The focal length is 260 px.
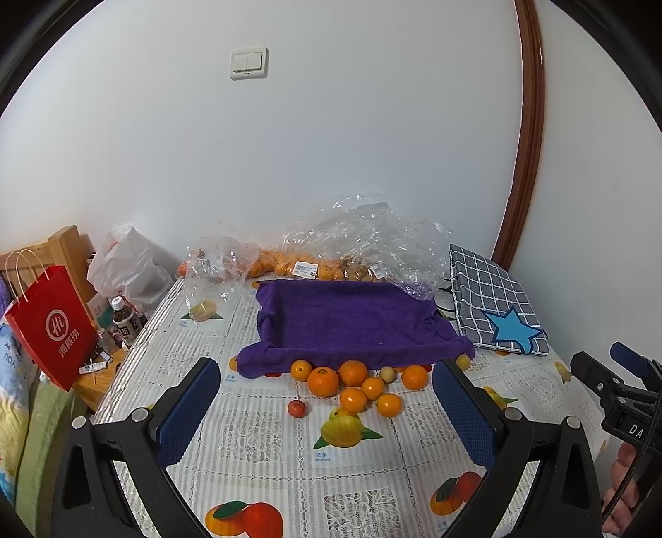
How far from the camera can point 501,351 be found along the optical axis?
419mm

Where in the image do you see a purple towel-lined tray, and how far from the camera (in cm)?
(348, 319), 48.1 cm

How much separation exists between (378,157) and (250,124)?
0.327 m

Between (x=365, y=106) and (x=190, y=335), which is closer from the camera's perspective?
(x=190, y=335)

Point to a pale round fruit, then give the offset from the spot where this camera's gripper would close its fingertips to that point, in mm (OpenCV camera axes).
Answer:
[387,373], offset (88, 93, 221)

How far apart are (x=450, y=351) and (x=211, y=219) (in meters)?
0.642

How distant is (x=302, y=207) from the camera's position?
63.1cm

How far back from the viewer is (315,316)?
0.482 m

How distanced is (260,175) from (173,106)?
321 millimetres

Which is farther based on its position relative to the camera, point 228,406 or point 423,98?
point 423,98

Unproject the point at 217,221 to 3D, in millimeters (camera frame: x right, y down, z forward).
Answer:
(-298, -176, 626)

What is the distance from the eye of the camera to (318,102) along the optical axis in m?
0.486

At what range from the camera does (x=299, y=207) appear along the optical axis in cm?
63.0

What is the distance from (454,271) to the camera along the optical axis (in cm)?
59.1

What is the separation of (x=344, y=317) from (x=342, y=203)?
0.304 metres

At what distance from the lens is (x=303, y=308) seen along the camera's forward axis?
1.638ft

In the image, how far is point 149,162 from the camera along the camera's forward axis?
504 mm

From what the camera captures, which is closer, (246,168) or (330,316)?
(330,316)

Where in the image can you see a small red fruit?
[297, 408]

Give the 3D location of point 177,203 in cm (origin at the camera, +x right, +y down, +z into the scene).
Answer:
(-41.3, -22.8, 58.3)

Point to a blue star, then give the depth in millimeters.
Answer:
[512, 329], 448 millimeters

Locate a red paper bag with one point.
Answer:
(50, 323)
